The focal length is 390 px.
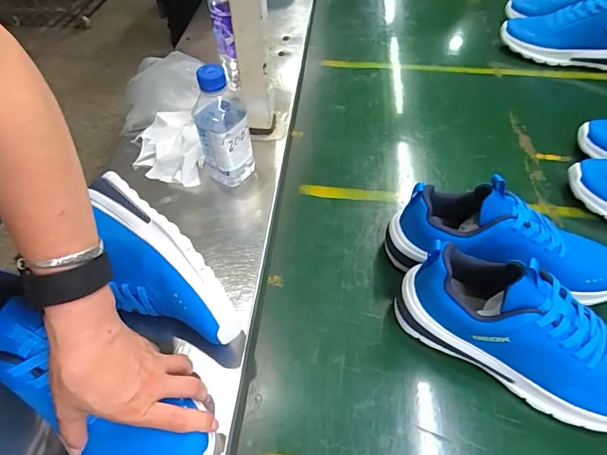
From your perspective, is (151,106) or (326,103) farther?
(326,103)

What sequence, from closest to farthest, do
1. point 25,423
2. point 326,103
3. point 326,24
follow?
point 25,423
point 326,103
point 326,24

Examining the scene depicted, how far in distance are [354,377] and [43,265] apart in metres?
0.310

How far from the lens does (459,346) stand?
403mm

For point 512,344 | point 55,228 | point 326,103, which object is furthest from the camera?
point 326,103

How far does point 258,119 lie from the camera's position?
0.579m

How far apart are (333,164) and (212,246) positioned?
0.797 ft

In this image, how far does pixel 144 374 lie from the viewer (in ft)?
0.989

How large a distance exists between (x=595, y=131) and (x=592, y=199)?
12.0cm

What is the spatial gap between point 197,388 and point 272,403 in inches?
3.71

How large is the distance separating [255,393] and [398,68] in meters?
0.634

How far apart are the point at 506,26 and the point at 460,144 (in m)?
0.335

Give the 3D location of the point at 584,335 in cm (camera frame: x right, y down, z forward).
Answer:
(24.8, 9.6, 35.7)

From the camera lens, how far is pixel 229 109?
0.507 metres

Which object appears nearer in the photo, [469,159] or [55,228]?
[55,228]

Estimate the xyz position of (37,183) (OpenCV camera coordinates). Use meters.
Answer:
(-0.171, -0.029, 0.242)

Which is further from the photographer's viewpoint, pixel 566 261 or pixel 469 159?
pixel 469 159

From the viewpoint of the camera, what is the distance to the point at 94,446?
0.308m

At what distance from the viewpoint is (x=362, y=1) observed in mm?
908

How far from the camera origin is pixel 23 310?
0.288 meters

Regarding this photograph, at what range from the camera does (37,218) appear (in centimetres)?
24.6

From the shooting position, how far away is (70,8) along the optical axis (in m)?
2.078

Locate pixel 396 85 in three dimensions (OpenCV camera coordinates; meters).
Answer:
(0.169, -0.260, 0.719)
